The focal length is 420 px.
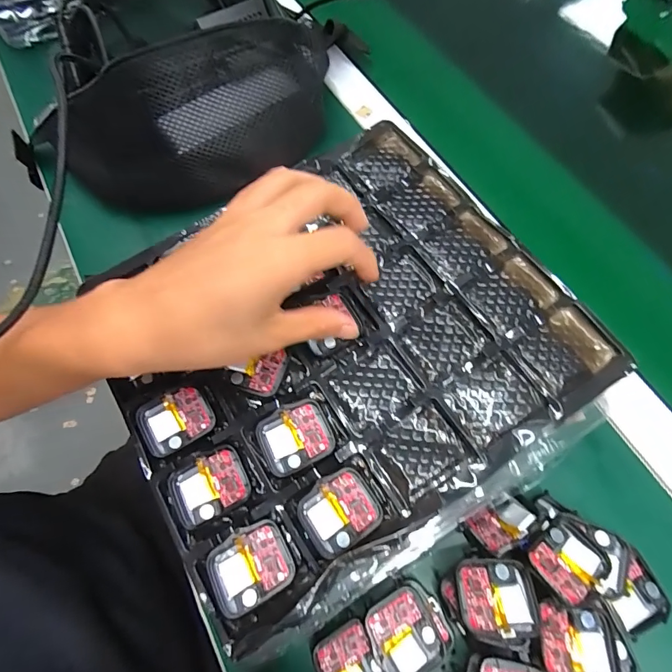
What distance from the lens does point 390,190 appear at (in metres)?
0.325

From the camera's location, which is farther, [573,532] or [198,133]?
[198,133]

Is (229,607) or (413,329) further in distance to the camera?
(413,329)

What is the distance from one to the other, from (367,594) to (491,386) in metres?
0.148

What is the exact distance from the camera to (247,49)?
33.9 centimetres

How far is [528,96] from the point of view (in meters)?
0.998

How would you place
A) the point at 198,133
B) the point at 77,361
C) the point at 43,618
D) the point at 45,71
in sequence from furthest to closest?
1. the point at 45,71
2. the point at 198,133
3. the point at 43,618
4. the point at 77,361

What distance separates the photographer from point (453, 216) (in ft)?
1.019

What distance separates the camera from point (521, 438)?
0.245m

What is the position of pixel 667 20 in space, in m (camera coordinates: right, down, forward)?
(0.416, -0.395, 0.510)

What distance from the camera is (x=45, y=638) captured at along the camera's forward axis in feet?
0.926

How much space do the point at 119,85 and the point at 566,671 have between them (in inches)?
19.24

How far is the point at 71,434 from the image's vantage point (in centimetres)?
100.5

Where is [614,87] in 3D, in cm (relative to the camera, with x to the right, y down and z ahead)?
(62.0, -55.3, 91.1)

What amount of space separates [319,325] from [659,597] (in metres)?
0.258

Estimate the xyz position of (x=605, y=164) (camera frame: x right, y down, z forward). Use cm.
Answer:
(70.6, -44.9, 107.7)

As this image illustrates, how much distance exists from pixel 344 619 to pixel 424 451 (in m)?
0.110

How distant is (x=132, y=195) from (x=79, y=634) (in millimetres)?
345

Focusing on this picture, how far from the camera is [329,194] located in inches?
9.43

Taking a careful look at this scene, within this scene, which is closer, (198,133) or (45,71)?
(198,133)

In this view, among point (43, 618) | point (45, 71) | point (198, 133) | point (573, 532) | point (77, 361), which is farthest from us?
point (45, 71)

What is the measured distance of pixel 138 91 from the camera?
0.342 m

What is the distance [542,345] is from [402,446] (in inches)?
4.40
